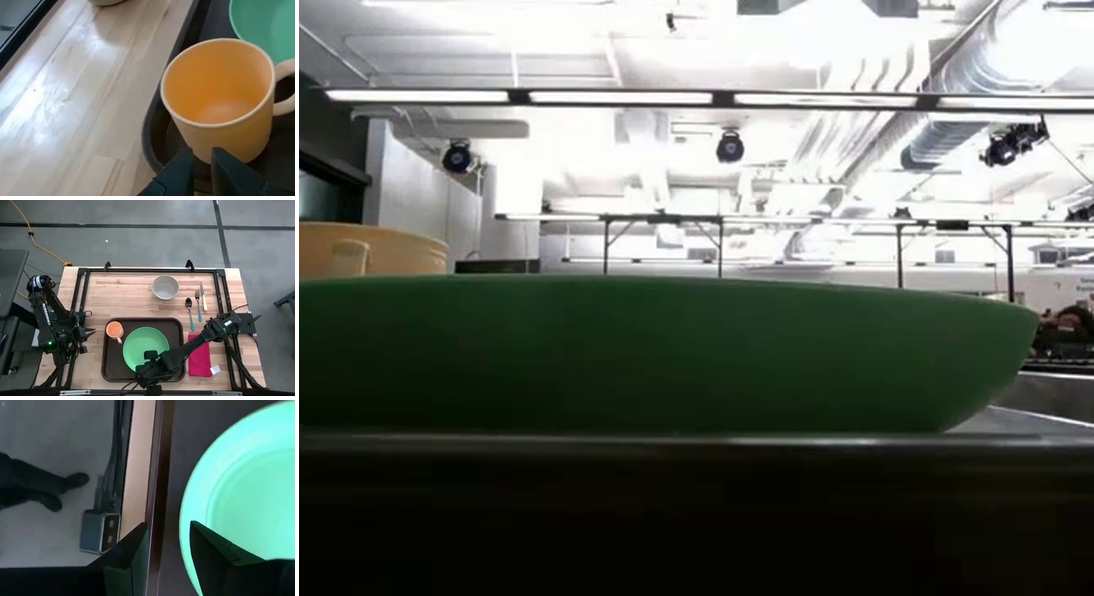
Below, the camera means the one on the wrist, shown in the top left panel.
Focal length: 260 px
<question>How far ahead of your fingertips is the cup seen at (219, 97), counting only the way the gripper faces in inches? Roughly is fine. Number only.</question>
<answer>6</answer>
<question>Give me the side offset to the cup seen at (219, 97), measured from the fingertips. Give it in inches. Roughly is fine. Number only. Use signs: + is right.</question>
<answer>1</answer>
